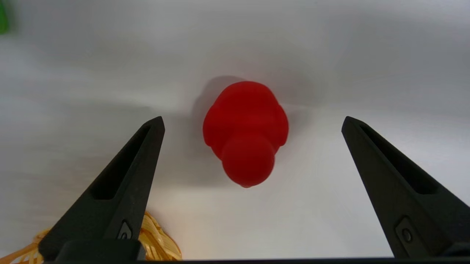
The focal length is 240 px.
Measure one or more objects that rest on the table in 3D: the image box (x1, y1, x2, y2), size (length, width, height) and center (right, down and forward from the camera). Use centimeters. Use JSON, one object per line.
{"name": "red toy figure", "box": [203, 81, 288, 188], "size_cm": [4.2, 4.1, 3.9], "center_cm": [0.6, -0.3, 12.5]}

